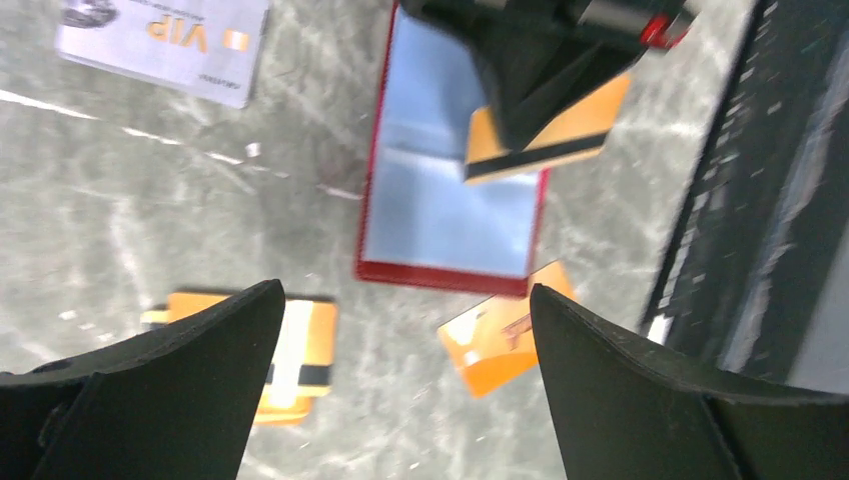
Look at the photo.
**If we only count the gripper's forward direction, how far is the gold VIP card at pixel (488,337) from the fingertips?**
4.1 centimeters.

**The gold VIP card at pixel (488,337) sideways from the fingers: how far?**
Right 4.5 centimeters.

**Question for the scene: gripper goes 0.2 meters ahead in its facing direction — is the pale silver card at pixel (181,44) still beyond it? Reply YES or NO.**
NO.

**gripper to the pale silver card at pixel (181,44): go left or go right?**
Left.

